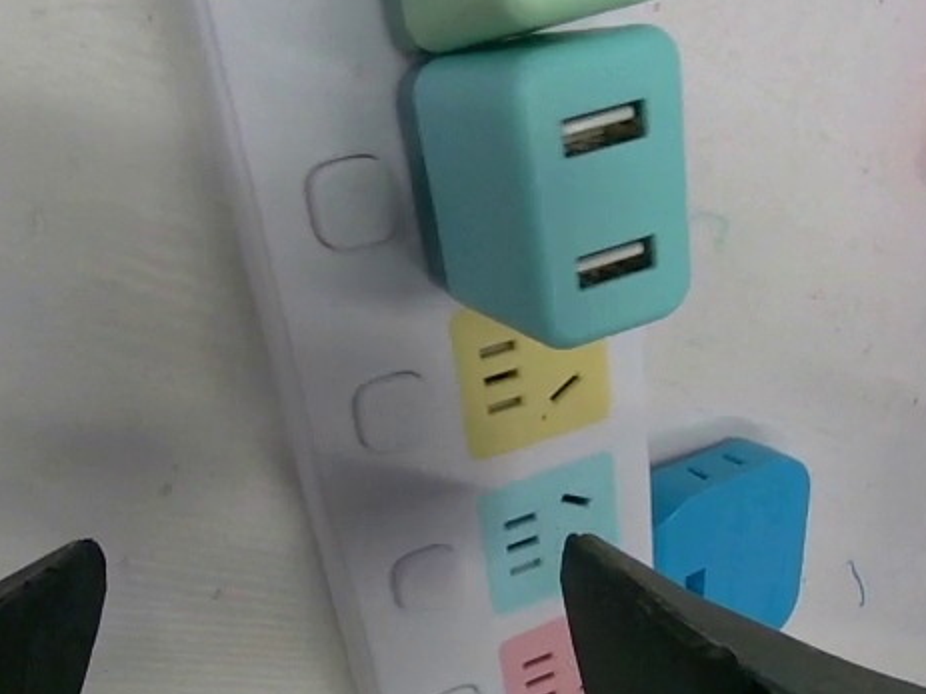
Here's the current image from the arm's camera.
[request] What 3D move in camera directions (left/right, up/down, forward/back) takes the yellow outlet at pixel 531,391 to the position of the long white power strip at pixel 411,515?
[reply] left 2.5 centimetres, then down 2.6 centimetres, then forward 0.4 centimetres
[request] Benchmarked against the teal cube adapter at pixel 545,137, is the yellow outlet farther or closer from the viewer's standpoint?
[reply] farther
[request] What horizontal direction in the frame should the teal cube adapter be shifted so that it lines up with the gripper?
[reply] left
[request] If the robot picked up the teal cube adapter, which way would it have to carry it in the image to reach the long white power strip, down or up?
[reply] down
